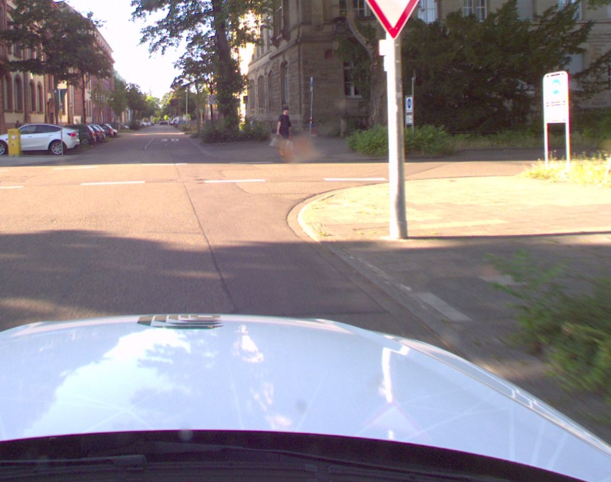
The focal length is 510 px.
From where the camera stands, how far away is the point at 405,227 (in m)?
7.49

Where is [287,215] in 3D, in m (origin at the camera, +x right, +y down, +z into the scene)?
(-0.34, -0.41, 8.63)

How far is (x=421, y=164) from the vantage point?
53.9ft

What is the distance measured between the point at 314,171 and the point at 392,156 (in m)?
5.67

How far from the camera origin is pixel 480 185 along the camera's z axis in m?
12.1

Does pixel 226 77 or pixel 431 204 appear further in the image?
pixel 226 77

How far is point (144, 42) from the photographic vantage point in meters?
26.7

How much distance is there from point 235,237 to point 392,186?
604 cm

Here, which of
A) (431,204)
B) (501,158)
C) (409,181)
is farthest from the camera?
(501,158)

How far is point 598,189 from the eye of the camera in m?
11.0

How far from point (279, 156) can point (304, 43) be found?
1362cm

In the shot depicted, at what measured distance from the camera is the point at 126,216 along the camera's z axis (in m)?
7.74

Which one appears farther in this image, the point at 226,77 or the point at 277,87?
the point at 277,87

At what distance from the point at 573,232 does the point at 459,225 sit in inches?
47.0

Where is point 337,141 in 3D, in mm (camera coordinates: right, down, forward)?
(1526, -4891, 26364)

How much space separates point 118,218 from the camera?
7638mm

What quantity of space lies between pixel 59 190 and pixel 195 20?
20.6 meters

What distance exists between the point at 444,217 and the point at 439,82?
18.4 metres

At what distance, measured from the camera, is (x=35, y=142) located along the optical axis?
889 inches

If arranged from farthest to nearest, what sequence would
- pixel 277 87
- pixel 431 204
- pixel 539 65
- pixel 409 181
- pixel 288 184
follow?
pixel 277 87 > pixel 539 65 > pixel 409 181 > pixel 288 184 > pixel 431 204

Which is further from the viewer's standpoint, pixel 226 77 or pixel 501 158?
pixel 226 77

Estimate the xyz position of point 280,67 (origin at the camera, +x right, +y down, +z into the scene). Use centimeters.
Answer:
(-167, -1223, 3606)

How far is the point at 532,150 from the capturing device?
22.3 metres
